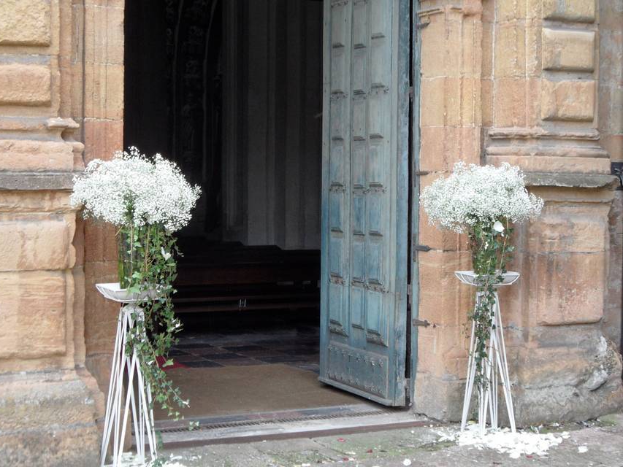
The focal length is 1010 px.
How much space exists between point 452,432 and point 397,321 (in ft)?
2.59

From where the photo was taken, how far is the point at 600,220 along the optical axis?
6381 millimetres

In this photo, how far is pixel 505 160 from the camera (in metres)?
6.14

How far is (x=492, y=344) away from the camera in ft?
19.3

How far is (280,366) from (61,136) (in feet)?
11.5

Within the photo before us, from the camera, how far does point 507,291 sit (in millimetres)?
6319

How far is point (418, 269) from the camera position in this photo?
20.6ft

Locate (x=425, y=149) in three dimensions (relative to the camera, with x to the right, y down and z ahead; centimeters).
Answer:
(71, -52, 624)

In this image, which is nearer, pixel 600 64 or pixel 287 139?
pixel 600 64

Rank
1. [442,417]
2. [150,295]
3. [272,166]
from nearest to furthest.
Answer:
[150,295]
[442,417]
[272,166]

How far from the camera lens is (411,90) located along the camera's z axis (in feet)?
20.7

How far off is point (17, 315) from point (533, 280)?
3.10 metres

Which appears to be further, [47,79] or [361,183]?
[361,183]

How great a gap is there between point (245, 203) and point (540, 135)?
20.4 feet

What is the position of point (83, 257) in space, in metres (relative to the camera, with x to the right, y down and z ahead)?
(-1.18, 0.12, 5.24)

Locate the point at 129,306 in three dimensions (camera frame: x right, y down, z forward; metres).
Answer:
(-0.88, 0.35, 4.88)

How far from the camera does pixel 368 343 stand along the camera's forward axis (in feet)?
21.7

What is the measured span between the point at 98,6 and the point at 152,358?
6.09 feet

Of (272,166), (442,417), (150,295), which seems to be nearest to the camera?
(150,295)

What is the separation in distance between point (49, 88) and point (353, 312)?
2650 mm

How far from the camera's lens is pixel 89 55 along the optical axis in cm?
524

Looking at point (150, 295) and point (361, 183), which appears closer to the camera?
point (150, 295)

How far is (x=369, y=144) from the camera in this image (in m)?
6.52
